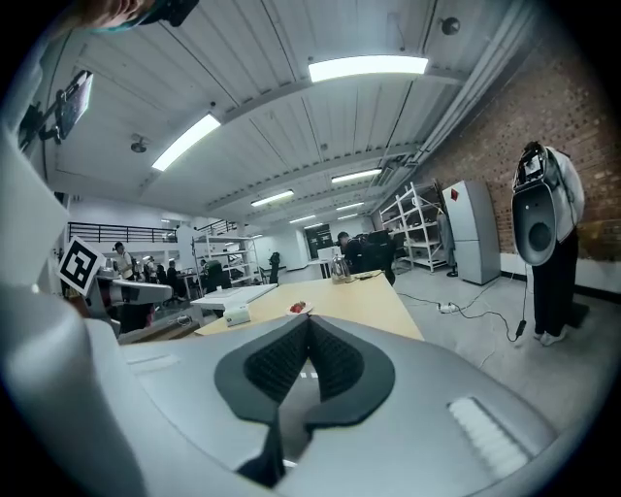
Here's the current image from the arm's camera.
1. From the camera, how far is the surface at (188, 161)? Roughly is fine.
~1.8 meters.
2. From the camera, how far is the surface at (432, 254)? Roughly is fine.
~2.6 meters.
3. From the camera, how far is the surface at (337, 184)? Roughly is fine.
~4.4 meters.
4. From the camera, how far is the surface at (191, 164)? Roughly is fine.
~1.9 meters.
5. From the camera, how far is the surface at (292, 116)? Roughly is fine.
~1.7 meters.
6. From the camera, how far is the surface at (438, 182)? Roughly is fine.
~2.5 meters.
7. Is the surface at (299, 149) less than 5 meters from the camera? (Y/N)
Y.
